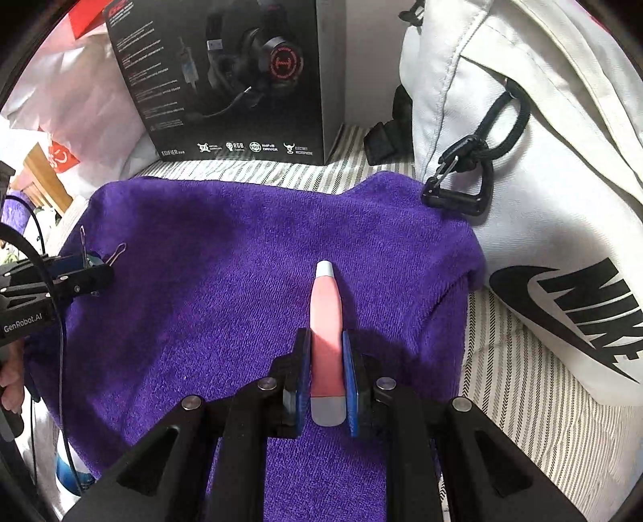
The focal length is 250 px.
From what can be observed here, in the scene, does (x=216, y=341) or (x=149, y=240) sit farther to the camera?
(x=149, y=240)

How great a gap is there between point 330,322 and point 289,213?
0.067 m

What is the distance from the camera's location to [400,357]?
0.394 ft

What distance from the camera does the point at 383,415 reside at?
6.6cm

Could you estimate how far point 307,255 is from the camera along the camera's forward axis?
14.8 cm

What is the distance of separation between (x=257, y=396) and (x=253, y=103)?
0.663 feet

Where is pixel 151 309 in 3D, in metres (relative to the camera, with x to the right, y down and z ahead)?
(-0.121, 0.025, 0.138)

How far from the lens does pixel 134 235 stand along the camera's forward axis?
0.562 ft

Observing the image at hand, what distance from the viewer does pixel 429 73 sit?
0.080m

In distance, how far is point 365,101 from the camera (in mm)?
217

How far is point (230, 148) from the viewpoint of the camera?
0.207m

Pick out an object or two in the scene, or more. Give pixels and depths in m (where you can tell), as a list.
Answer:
- pink pen-like tube (326, 317): 0.122 m
- white Nike bag (543, 201)

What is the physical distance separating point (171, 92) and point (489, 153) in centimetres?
25.2

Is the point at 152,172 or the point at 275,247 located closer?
the point at 275,247

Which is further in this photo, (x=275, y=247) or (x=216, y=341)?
(x=275, y=247)

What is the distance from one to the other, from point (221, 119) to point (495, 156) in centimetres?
21.3

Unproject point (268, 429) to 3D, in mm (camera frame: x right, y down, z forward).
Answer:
(-18, 47, 62)

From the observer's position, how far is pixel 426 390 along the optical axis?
9.6 cm
